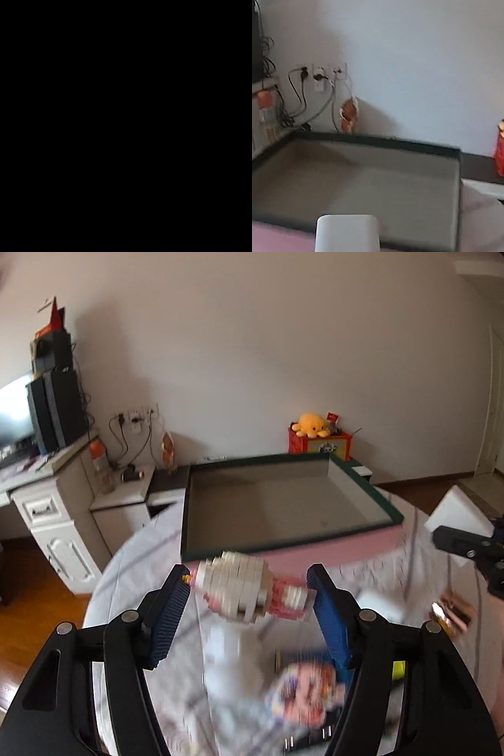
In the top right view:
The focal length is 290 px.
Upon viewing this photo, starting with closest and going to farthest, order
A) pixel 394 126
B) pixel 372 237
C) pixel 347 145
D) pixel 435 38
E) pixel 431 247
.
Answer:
pixel 372 237 < pixel 431 247 < pixel 347 145 < pixel 435 38 < pixel 394 126

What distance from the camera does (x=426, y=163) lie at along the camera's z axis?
0.434 meters

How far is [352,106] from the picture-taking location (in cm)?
133.4

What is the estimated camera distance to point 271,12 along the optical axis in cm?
133.0

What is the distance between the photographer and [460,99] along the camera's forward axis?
4.220ft

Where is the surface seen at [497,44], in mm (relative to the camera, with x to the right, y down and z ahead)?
(525, -391, 1180)

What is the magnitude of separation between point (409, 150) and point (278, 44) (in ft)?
3.870

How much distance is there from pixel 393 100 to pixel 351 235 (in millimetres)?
1274

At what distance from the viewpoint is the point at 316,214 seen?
1.097ft

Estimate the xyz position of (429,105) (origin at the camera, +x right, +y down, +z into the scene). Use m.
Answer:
(0.236, -0.100, 1.325)

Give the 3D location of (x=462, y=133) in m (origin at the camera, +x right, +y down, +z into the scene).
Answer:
(0.395, 0.019, 1.327)

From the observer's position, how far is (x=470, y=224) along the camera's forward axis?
32.9 cm

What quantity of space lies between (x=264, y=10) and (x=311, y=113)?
0.609m

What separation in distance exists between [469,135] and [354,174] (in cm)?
99.8

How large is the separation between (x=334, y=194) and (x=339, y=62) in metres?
1.052

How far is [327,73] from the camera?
137.6 cm

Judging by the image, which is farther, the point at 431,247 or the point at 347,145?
the point at 347,145

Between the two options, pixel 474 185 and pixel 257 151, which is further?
pixel 257 151

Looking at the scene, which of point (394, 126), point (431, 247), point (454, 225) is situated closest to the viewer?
point (431, 247)

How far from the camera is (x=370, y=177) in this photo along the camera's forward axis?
1.421 ft

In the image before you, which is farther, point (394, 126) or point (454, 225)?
point (394, 126)

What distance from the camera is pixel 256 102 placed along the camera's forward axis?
122.2cm

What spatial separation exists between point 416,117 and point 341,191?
1.001m
